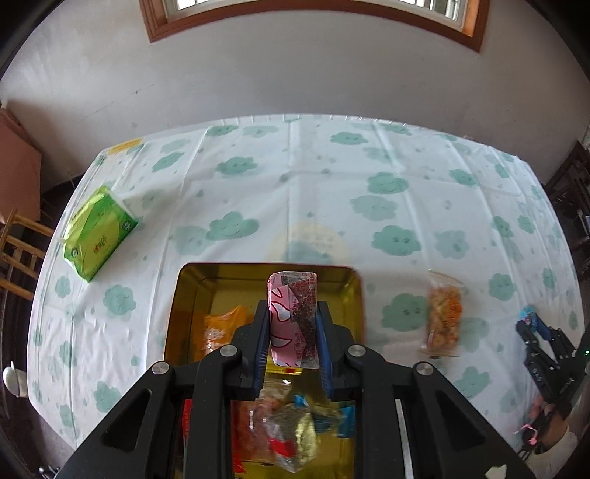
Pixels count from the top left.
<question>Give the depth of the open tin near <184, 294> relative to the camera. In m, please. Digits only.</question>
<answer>0.208</answer>
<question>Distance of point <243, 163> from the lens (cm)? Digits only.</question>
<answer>34.1</answer>
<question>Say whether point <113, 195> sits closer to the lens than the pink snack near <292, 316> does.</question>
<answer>no</answer>
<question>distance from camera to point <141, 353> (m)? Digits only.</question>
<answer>0.211</answer>
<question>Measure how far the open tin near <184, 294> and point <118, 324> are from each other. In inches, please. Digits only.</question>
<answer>5.4</answer>
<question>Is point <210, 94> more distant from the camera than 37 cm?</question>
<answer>yes</answer>
